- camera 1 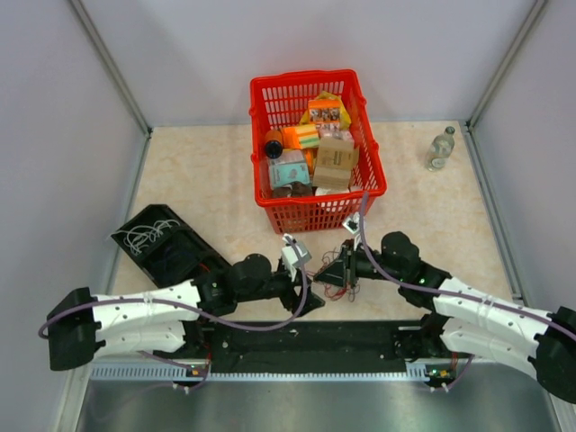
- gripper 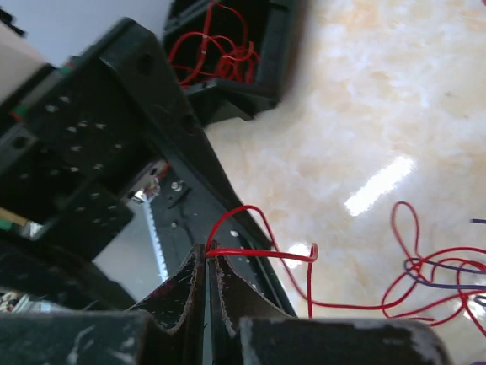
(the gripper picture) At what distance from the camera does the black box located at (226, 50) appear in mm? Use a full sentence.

The black box located at (226, 50) sits 411 millimetres from the camera.

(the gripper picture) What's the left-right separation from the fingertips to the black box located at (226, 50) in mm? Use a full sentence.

Taken left-right from the claw, the black box located at (226, 50) is located 16 millimetres to the right.

